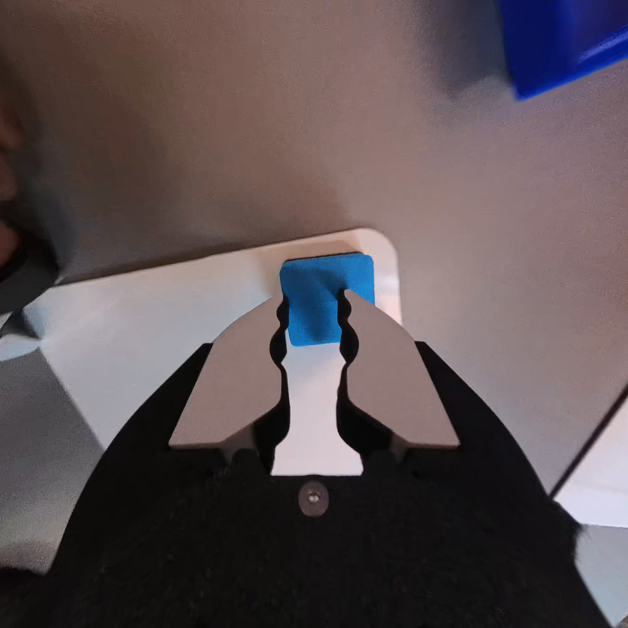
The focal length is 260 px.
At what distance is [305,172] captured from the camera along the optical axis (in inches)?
5.60

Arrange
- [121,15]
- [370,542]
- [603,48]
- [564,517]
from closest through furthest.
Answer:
[370,542], [603,48], [121,15], [564,517]

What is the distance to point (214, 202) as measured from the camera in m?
0.145

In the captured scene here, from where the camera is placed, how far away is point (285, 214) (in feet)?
0.489

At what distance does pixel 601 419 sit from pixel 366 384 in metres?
0.263

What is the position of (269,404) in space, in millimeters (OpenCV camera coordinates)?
(-12, 25, 72)

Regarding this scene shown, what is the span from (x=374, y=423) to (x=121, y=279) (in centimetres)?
16.5

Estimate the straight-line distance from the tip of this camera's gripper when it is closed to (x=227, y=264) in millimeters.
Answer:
56

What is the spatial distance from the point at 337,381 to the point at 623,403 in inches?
8.81

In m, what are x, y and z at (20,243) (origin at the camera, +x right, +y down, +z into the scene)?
(-0.131, -0.032, 0.118)

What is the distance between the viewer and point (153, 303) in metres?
0.163

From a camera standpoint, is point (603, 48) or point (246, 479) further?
point (603, 48)

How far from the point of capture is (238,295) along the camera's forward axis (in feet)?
0.537

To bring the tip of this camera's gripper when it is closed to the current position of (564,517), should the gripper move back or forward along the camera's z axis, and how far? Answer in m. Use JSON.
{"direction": "forward", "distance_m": 0.106}

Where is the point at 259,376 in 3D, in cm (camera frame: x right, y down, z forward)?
(-1.7, 1.9, 8.1)

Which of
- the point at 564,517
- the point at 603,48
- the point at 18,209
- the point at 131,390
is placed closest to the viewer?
the point at 603,48

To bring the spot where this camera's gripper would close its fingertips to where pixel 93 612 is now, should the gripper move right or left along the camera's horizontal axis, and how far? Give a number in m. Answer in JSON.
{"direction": "left", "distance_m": 0.031}

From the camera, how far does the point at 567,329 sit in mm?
182

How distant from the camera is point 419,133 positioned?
138 mm

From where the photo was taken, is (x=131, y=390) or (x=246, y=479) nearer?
(x=246, y=479)

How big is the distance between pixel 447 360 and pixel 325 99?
17.5 centimetres

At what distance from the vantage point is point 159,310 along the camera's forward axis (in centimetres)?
16.5

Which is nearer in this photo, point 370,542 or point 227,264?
point 370,542

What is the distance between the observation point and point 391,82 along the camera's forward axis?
130 millimetres

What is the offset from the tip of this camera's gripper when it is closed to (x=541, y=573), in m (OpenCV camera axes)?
(0.038, 0.051, -0.101)

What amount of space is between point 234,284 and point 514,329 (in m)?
0.190

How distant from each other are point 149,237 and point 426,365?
6.17 inches
